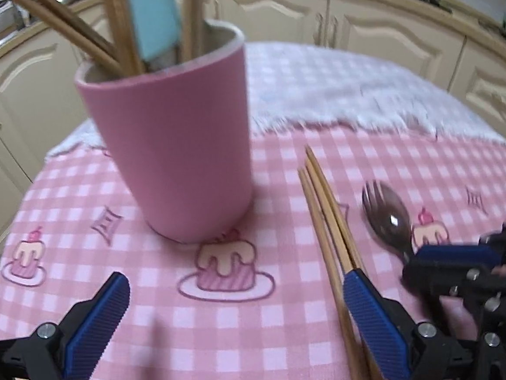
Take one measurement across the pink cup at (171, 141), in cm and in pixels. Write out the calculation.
Actual size ≈ 6.9 cm
Edge pixels: (114, 161), (248, 117)
Apparent size = √((248 − 114)² + (161 − 117)²) = 141 px
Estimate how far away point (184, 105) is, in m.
0.094
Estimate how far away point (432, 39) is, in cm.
47.9
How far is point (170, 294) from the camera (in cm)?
14.7
